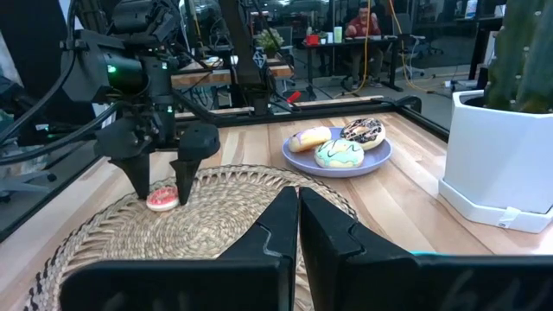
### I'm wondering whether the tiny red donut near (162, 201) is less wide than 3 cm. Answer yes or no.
no

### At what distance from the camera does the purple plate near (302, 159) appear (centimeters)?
51.5 cm

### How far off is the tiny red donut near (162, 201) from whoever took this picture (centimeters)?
39.6 cm

